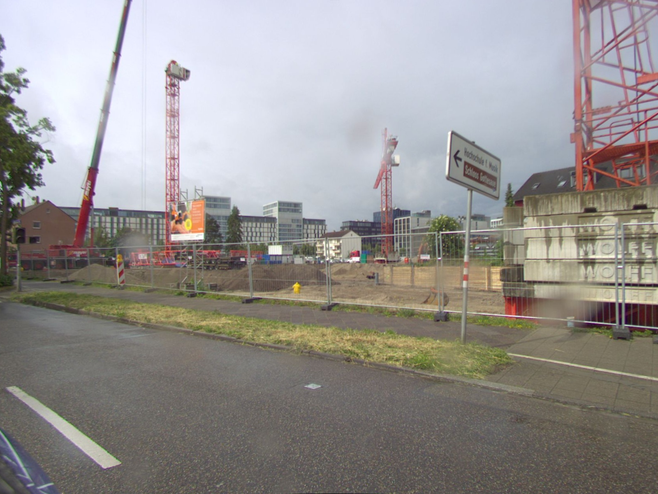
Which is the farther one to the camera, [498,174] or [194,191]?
[194,191]

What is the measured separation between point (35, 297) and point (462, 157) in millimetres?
17985

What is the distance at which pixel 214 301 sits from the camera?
14.3 metres

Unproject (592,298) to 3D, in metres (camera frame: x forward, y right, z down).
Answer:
(9.20, 5.99, 1.13)

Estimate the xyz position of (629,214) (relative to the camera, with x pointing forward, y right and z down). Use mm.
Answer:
(8695, 6465, -680)

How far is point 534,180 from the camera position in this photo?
2357 inches

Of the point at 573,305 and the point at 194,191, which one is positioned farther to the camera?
the point at 194,191

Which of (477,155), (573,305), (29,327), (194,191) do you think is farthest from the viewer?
(194,191)

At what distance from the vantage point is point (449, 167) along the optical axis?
19.1 feet

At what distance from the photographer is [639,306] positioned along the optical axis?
10.4 meters

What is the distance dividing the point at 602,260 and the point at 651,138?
352 cm

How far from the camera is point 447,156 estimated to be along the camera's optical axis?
5812mm

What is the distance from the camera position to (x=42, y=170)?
3234 centimetres

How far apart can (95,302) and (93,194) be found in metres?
68.4

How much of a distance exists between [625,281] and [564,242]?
1.44 m

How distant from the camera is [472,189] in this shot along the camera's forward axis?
643cm

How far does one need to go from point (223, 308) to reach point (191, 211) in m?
10.1

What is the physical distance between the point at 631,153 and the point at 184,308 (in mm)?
13601

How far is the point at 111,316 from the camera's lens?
11352 mm

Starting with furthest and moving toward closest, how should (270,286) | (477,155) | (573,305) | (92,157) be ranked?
(92,157) > (270,286) > (573,305) > (477,155)

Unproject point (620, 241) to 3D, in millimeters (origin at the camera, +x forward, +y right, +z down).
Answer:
(7192, 5185, -86)

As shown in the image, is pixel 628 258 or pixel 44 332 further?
pixel 44 332

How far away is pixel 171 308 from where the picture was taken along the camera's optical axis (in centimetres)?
1235
